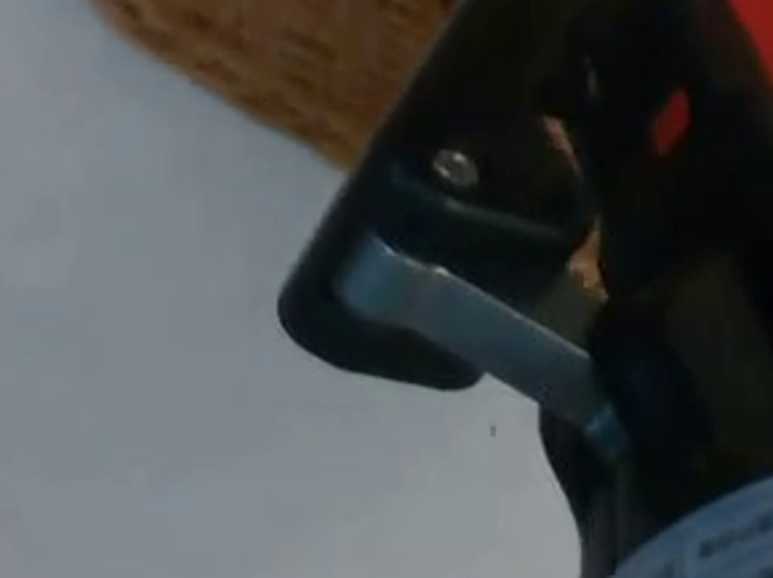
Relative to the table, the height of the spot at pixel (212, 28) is 6.3cm.
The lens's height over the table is 39.3cm.
